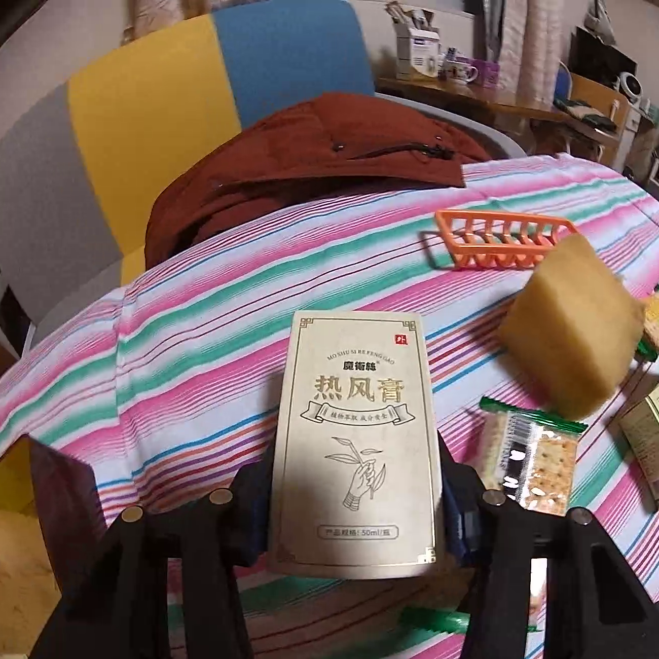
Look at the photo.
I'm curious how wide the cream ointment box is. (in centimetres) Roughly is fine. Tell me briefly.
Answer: To fit around the cream ointment box, the fingers should spread 5 cm.
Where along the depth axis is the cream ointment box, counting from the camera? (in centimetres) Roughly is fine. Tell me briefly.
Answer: The cream ointment box sits 9 cm from the camera.
